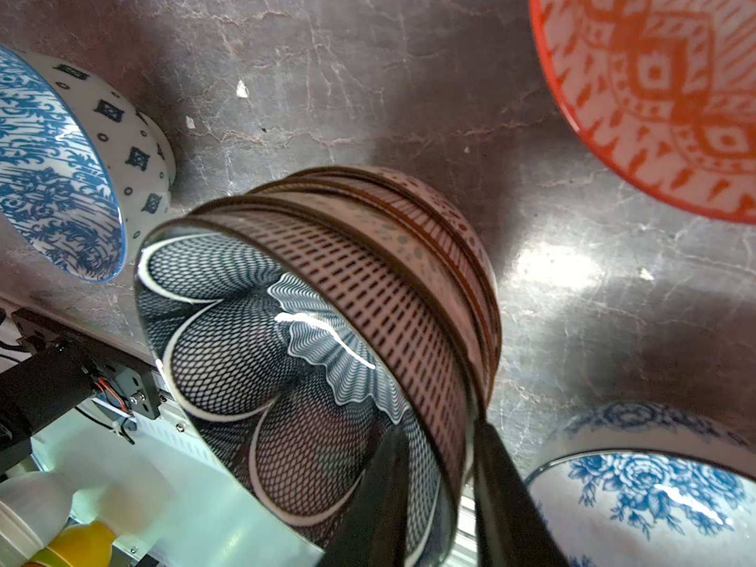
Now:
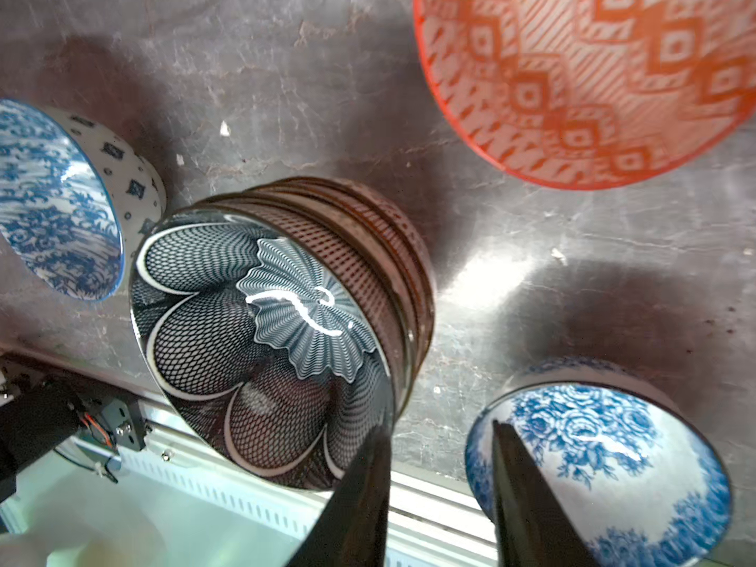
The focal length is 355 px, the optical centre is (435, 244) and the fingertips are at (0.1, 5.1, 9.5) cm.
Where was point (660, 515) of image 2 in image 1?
out of view
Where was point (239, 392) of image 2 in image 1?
[269, 413]
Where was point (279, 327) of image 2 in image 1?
[316, 340]
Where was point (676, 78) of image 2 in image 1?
out of view
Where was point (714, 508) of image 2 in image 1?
out of view
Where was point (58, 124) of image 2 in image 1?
[41, 76]
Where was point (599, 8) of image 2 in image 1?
out of view
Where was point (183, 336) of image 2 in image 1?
[205, 349]
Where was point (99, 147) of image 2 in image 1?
[92, 106]
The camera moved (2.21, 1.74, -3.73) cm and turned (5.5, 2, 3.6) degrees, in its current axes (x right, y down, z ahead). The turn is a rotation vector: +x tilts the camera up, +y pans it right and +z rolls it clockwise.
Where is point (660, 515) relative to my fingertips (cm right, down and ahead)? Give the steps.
Same point in image 1: out of view, so can't triangulate
Estimated depth ≈ 18.8 cm
Right of the camera ≈ 11.9 cm
Down from the camera ≈ 13.5 cm
Offset = (right, down, depth) - fingertips = (11.9, 13.5, 18.8) - (0.1, 5.1, 9.5) = (11.8, 8.4, 9.3) cm
If I closed now, would that point be between the fingertips? no
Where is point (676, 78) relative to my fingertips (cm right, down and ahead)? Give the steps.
Same point in image 1: out of view, so can't triangulate
Estimated depth ≈ 13.6 cm
Right of the camera ≈ 9.2 cm
Down from the camera ≈ -5.9 cm
Offset = (right, down, depth) - fingertips = (9.2, -5.9, 13.6) - (0.1, 5.1, 9.5) = (9.1, -11.0, 4.1) cm
If I closed now, would that point be between the fingertips? no
